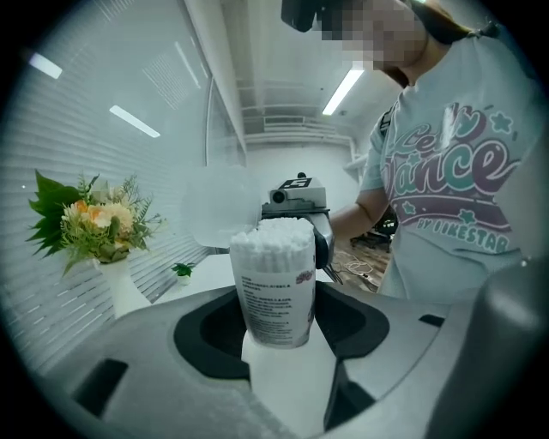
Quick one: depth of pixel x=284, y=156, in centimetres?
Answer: about 308.6 cm
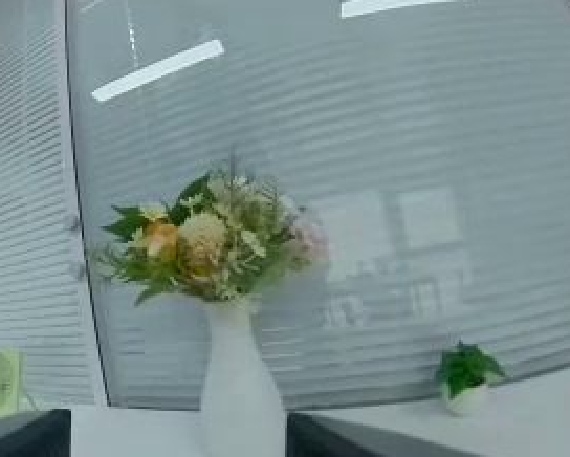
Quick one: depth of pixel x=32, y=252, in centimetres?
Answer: about 53.3 cm
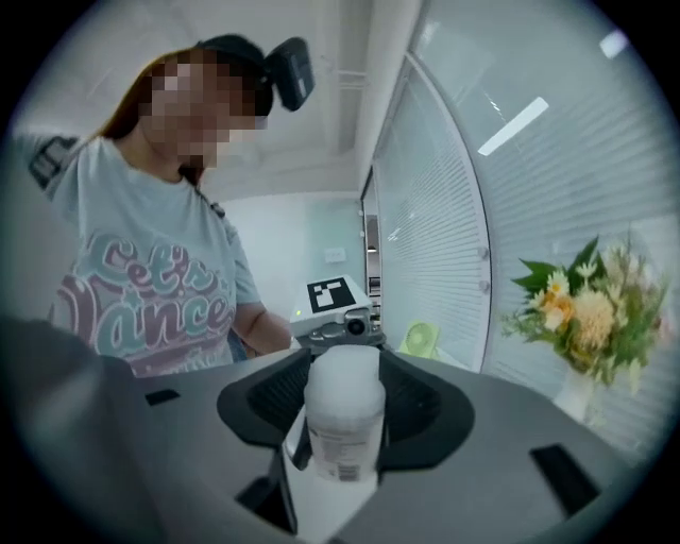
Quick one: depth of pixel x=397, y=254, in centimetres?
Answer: about 109.7 cm
